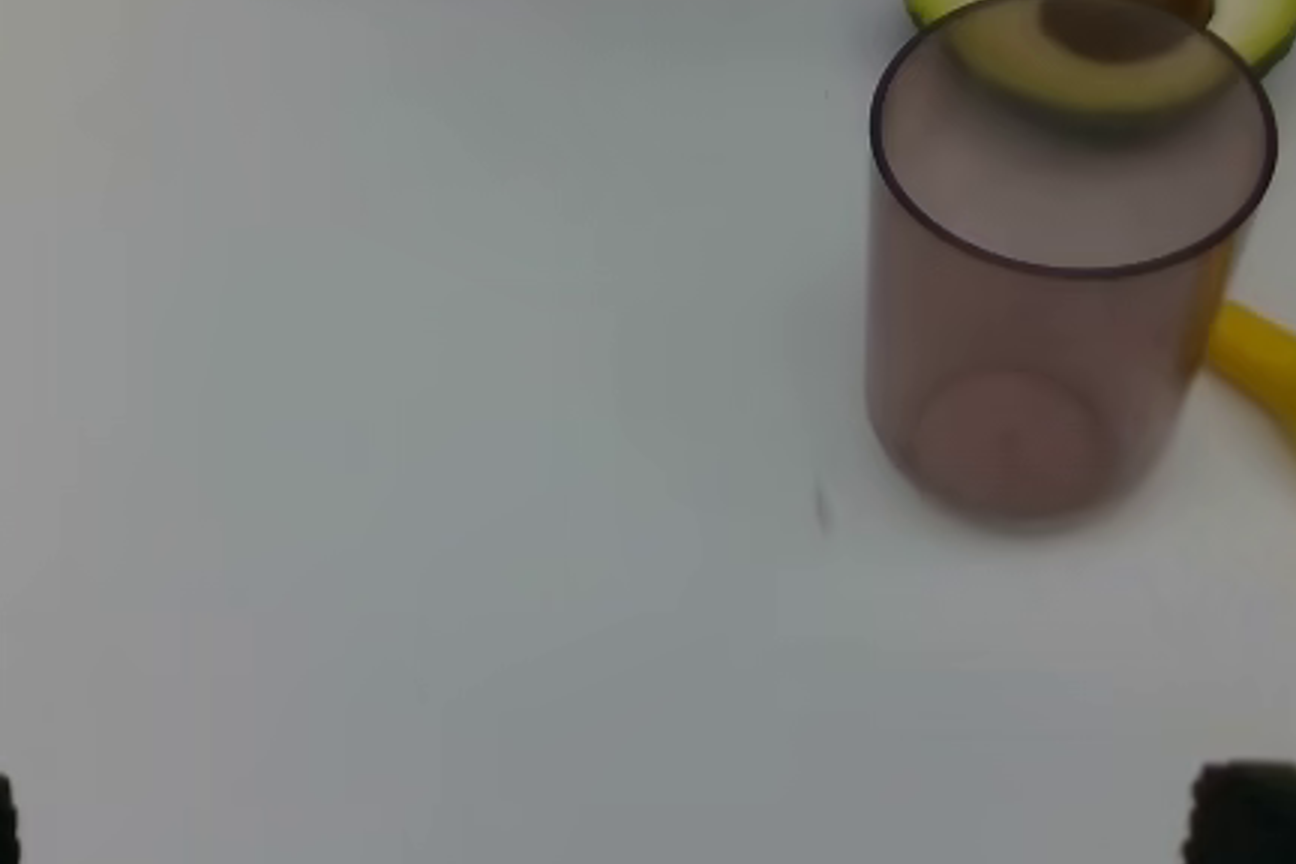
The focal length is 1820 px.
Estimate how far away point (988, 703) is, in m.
0.350
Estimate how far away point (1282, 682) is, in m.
0.348
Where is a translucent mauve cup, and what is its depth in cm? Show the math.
Location: (1069, 295)
Edges: (870, 254), (1230, 262)
Span in the image = √((1230 - 870)² + (262 - 254)²) = 360 px
Physical span ≈ 6.1 cm
Depth = focal length · physical span / span in the image = 1820 · 6.1 / 360 = 30.8 cm
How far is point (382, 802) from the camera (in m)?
0.346
